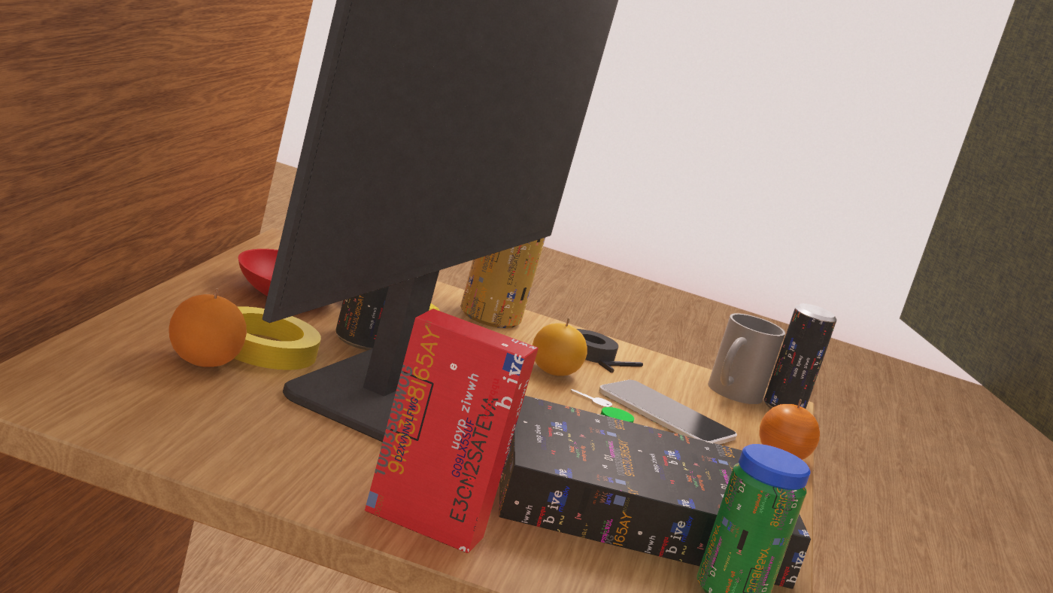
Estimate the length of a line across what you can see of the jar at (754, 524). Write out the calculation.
Physical span: about 6.4 cm
Opposite edges: (718, 512), (790, 537)
Span in the image = sqrt((790 - 718)^2 + (537 - 512)^2) = 76 px
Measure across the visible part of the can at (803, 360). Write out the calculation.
Physical span: about 5.1 cm
Opposite edges: (780, 352), (820, 366)
Span in the image = sqrt((820 - 780)^2 + (366 - 352)^2) = 42 px
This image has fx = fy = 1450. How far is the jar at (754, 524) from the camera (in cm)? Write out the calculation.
Depth = focal length * physical span / span in the image = 1450 * 6.4 / 76 = 122.1 cm
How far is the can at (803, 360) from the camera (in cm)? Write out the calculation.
Depth = focal length * physical span / span in the image = 1450 * 5.1 / 42 = 176.1 cm
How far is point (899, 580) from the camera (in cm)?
381.9
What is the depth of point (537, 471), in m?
1.279
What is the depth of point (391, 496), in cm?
122.0
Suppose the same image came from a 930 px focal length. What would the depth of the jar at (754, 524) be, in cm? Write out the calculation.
Depth = focal length * physical span / span in the image = 930 * 6.4 / 76 = 78.3 cm
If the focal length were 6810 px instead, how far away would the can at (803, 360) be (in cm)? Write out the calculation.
Depth = focal length * physical span / span in the image = 6810 * 5.1 / 42 = 826.9 cm
